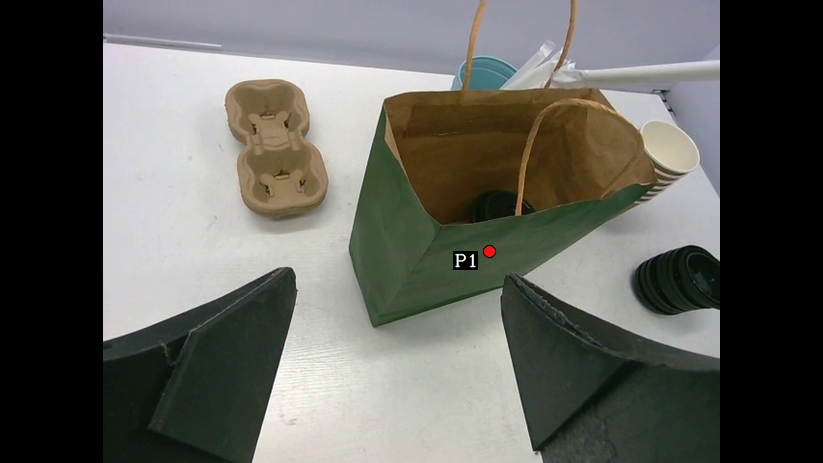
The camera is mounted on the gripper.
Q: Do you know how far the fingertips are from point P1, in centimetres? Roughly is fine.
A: 18
